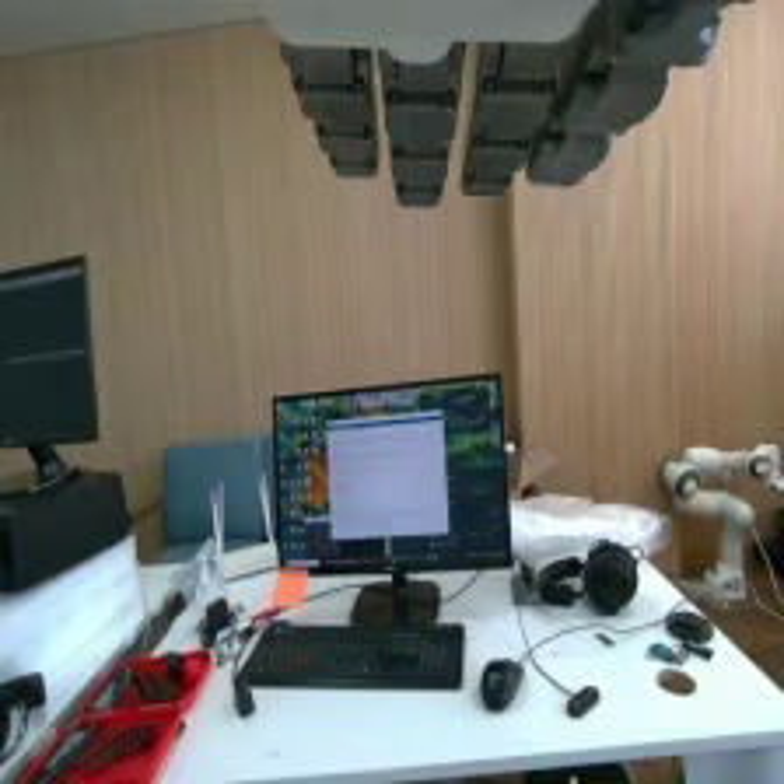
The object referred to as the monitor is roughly 54 centimetres long.
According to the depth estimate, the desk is 81 centimetres from the camera.
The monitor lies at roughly 111 centimetres from the camera.
